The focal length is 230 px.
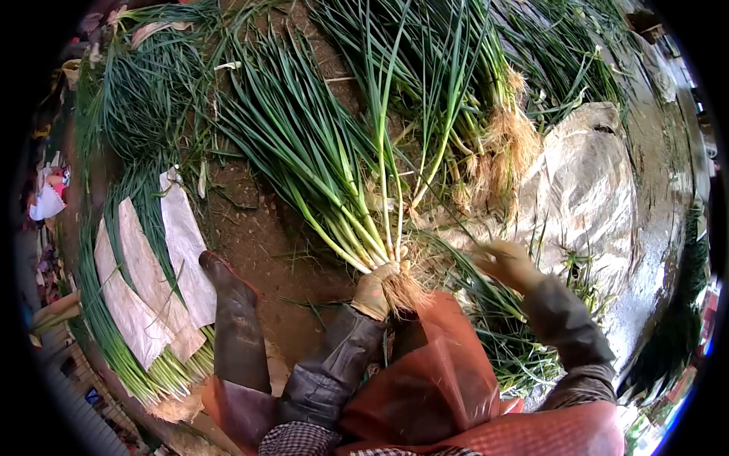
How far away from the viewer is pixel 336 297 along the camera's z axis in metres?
0.610

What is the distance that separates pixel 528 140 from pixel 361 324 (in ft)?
1.796

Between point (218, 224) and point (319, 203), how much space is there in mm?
368

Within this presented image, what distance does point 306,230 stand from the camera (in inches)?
22.41

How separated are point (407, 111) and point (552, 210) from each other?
0.484 m

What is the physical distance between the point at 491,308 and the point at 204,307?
2.868 ft

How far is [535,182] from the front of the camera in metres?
0.513

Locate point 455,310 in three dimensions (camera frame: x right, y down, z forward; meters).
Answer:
(0.159, 0.154, 0.402)

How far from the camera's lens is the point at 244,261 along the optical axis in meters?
0.598

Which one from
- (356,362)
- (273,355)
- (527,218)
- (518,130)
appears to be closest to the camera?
(356,362)

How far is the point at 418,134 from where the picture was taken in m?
0.518

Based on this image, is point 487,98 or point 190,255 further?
point 190,255

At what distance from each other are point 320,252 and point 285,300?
0.624ft

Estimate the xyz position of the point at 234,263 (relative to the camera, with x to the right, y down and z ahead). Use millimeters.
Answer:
(-405, 101, 606)

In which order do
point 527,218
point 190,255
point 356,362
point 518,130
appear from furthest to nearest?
point 190,255 > point 527,218 > point 518,130 > point 356,362

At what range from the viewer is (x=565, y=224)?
1.688ft

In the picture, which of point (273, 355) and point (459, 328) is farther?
point (273, 355)

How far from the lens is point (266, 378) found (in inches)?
15.44

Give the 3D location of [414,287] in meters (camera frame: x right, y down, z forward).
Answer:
(0.076, 0.102, 0.398)

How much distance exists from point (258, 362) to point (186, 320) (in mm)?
352

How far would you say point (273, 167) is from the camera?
0.521 metres

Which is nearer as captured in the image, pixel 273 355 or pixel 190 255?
pixel 190 255

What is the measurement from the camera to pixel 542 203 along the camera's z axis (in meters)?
0.507
